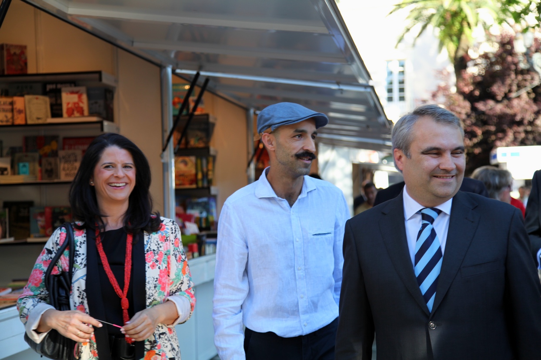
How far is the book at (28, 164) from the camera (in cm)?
616.4
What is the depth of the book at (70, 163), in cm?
613.3
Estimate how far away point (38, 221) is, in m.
6.18
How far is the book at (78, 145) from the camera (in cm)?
618.4
